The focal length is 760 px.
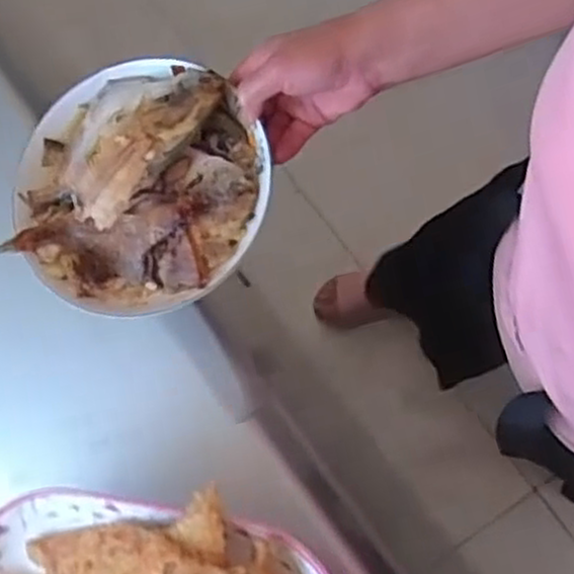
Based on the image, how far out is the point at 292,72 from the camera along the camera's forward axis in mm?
521

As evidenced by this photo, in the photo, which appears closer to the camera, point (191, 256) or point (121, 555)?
point (121, 555)

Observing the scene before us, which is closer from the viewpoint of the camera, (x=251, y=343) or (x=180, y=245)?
(x=180, y=245)

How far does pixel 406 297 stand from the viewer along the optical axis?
135.0 cm

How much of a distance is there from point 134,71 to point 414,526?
43.82 inches

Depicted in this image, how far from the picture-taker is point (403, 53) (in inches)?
20.56

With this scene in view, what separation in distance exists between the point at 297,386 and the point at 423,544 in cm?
49.1

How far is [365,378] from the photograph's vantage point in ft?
6.148

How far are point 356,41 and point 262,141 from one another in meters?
0.101

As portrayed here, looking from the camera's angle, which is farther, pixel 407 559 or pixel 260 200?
pixel 407 559

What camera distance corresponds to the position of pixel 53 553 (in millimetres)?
526

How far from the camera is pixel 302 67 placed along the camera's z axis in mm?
519

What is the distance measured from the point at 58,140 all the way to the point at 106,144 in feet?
0.228

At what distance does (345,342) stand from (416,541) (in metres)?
0.547

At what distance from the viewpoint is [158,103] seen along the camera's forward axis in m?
0.562

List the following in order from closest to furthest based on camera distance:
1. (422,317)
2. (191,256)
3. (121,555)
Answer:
(121,555) < (191,256) < (422,317)

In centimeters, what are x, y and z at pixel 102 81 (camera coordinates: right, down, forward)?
(-14.8, -16.5, 60.7)

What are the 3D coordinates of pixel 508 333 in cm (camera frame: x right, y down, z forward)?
(16.4, 3.4, 56.9)

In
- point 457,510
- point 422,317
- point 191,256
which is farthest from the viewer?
point 457,510

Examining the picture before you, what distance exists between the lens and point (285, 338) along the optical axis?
1789mm

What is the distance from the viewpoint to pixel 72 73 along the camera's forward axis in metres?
2.323

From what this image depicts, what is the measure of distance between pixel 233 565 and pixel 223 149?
0.294m

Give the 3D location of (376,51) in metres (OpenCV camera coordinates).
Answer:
(0.061, -0.162, 0.520)
